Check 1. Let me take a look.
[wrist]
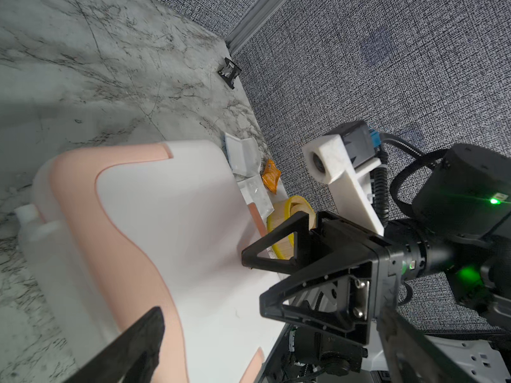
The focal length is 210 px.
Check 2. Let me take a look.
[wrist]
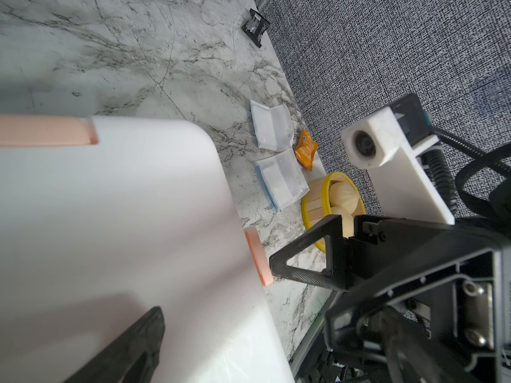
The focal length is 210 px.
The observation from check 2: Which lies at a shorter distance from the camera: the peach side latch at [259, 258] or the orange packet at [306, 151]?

The peach side latch.

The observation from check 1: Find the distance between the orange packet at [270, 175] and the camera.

Roughly 22.9 inches.

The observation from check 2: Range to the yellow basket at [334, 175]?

Roughly 17.8 inches.

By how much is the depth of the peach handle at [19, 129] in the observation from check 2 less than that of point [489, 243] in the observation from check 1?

2.7 inches.

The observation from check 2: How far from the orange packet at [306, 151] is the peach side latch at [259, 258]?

Roughly 14.7 inches.

